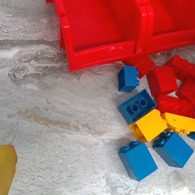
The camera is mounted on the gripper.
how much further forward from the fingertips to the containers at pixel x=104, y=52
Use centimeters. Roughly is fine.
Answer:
19
